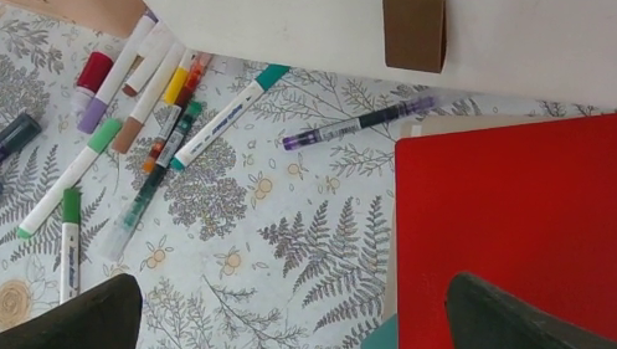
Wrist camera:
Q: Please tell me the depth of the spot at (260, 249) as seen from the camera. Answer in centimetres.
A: ~38.2cm
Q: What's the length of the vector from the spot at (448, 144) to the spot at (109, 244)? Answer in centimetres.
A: ~26.0cm
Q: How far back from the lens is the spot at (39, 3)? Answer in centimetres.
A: ~51.2cm
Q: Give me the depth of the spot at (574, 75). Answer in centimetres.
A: ~19.4cm
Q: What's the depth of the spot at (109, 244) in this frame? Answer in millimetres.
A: ~404mm
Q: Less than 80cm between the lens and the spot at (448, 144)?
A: Yes
